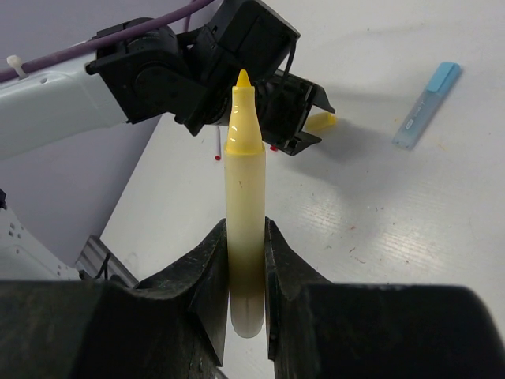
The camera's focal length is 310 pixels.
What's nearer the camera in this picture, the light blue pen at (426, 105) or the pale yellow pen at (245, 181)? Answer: the pale yellow pen
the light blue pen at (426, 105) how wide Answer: approx. 2.6 cm
